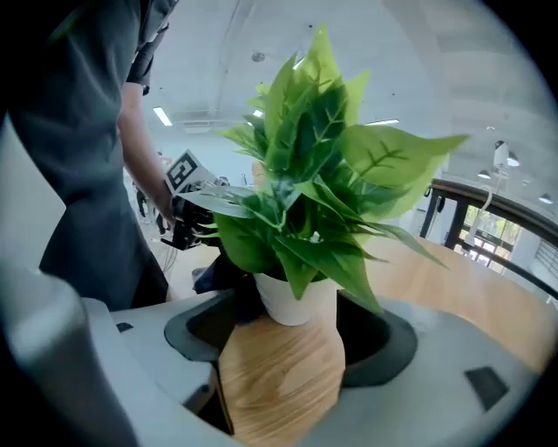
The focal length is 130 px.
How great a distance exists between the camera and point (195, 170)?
174mm

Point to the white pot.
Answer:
[296, 304]

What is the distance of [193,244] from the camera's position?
20.2cm

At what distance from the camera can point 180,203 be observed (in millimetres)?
171

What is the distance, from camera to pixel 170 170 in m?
0.18

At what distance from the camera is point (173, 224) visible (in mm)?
205

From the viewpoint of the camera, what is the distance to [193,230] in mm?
195
